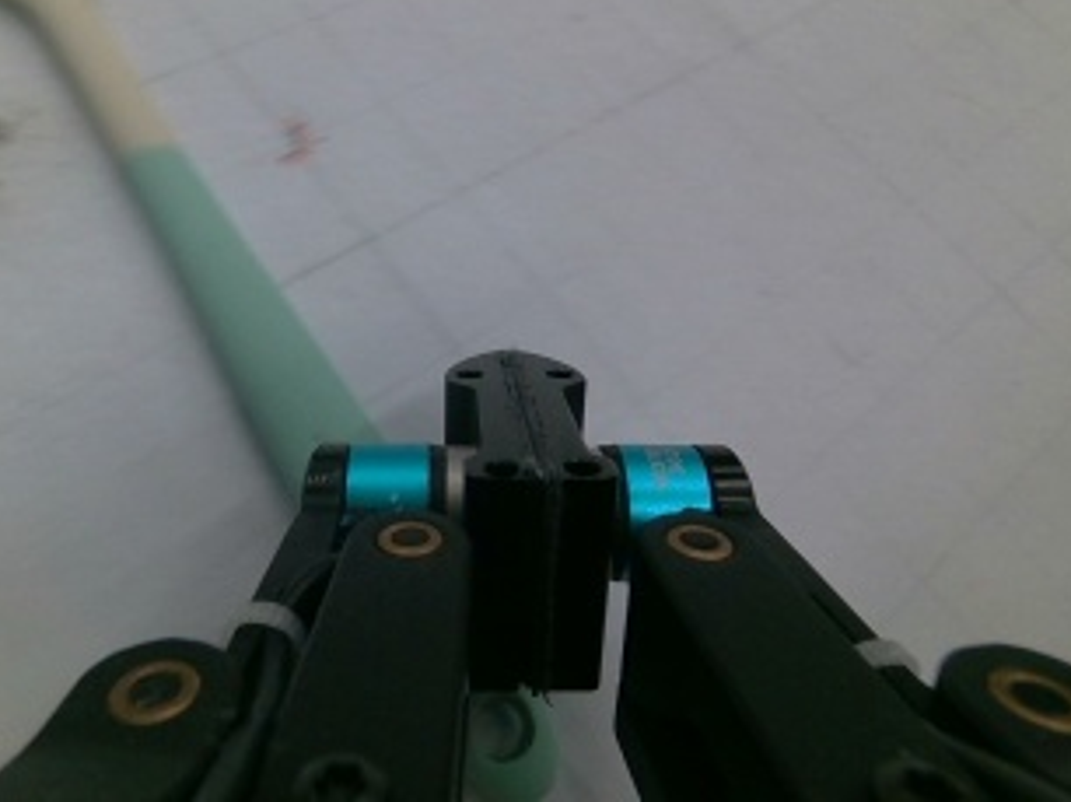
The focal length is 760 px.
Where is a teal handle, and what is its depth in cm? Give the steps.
Position in the image: (295, 401)
Endpoints: (205, 328), (275, 282)
Apparent span = √((275 - 205)² + (328 - 282)²) = 84 px
True span ≈ 1.3 cm
Depth = focal length · true span / apparent span = 760 · 1.3 / 84 = 11.8 cm
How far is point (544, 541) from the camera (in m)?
0.074
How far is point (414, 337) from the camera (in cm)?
12.3
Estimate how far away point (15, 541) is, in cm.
10.1
